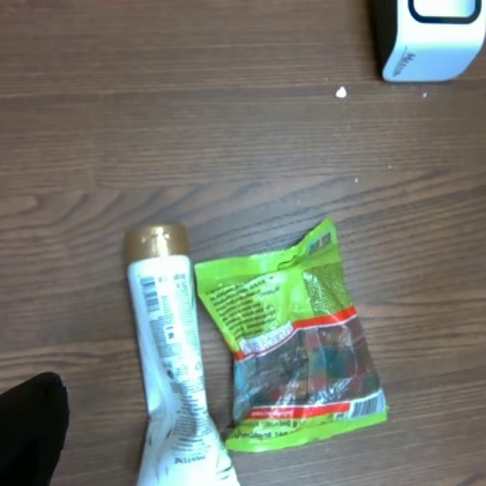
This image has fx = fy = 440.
1. the move, not forward, that aims the claw at the tube located at (186, 459), in cm? Round it. Use a full sentence.
Centering the claw on the tube located at (186, 459) means moving it 7 centimeters left and 20 centimeters down.
2. Would you need to slide right to line up with the green packet located at (273, 294)? Yes or no?
no
3. How far in the gripper's pointing direction does the tube located at (186, 459) lie beyond the fingertips, in cm? Round it. Use a full sentence.
Measured along the approach axis, the fingertips are short of the tube located at (186, 459) by 14 centimeters.
4. Given the gripper's current pointing direction, how far ahead of the fingertips is the green packet located at (273, 294), in cm? Round it. Use a full sentence.
The along-axis distance from the fingertips to the green packet located at (273, 294) works out to 21 centimeters.
